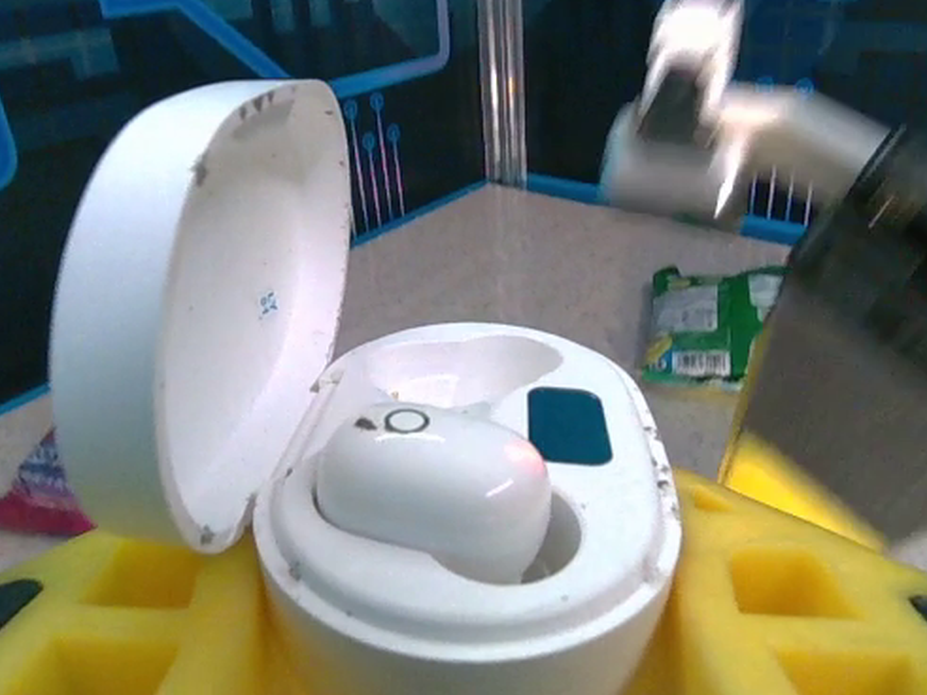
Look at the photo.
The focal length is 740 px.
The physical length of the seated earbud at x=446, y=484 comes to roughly 0.020m.
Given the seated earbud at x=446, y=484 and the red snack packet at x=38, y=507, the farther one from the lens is the red snack packet.
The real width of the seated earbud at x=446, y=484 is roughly 0.012m.
